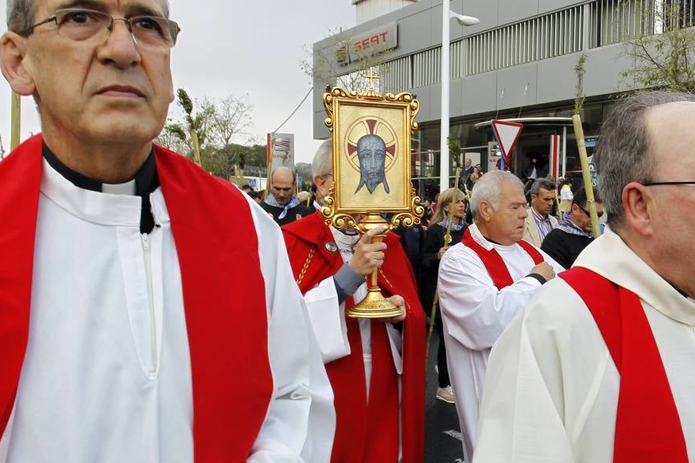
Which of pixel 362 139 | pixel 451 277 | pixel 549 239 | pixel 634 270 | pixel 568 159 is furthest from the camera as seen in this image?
pixel 568 159

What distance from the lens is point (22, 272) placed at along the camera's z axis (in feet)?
4.77

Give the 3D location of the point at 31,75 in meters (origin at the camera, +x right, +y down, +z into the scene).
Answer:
(-0.64, -0.31, 1.57)

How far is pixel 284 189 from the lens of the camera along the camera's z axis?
717cm

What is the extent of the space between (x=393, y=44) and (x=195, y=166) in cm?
2924

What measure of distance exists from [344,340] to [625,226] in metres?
1.67

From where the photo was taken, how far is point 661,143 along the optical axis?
1649mm

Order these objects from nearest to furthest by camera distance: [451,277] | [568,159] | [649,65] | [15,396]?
[15,396], [451,277], [649,65], [568,159]

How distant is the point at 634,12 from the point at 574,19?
241 centimetres

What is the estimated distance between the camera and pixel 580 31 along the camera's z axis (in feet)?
71.9

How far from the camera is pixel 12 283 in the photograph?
4.70 feet

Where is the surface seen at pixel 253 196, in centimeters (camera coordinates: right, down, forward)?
(-172, -64, 1381)

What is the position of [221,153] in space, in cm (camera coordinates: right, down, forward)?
(-420, -258, 2540)

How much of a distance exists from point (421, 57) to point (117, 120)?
28.3 m

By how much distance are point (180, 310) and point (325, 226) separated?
2003 mm

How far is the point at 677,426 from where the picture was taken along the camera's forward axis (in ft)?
4.82

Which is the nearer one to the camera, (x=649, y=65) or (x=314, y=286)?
(x=314, y=286)

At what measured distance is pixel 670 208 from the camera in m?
1.61

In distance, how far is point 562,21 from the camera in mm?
22597

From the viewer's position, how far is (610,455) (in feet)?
4.92

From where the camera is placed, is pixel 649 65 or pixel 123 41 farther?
pixel 649 65

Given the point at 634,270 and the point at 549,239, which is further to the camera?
the point at 549,239

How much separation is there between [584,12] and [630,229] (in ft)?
72.1
